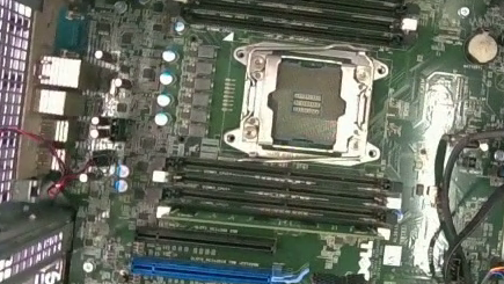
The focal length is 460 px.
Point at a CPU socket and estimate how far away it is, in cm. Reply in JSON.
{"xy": [307, 93], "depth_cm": 30.5}
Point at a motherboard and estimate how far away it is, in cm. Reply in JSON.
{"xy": [255, 110], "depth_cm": 29.8}
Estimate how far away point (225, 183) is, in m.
0.301
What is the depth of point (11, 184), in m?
0.261
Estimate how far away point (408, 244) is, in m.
0.307
